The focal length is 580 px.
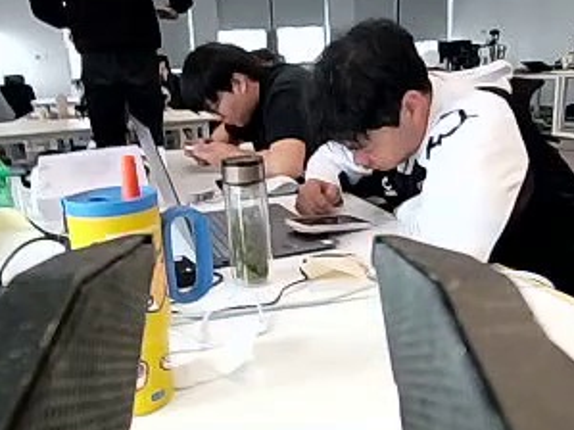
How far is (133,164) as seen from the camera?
509 millimetres

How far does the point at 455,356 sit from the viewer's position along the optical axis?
6.6cm

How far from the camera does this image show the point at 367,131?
0.959 metres

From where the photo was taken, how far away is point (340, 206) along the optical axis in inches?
44.63

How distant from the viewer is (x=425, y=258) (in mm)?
82

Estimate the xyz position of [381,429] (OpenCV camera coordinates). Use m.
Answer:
(0.076, 0.175, 0.481)

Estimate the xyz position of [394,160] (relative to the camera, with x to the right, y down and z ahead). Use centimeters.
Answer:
(18.3, -9.3, 100.1)

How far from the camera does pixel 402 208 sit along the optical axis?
40.90 inches

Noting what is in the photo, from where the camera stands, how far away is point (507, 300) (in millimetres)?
72

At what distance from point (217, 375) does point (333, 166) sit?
0.757 m

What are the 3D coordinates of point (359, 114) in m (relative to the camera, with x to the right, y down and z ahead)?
(0.117, -0.162, 0.939)

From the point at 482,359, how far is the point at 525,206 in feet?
2.940

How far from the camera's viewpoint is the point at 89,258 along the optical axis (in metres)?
0.081

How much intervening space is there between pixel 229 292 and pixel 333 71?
0.408 m

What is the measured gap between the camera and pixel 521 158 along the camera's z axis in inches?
35.29

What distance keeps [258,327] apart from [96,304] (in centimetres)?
60.8
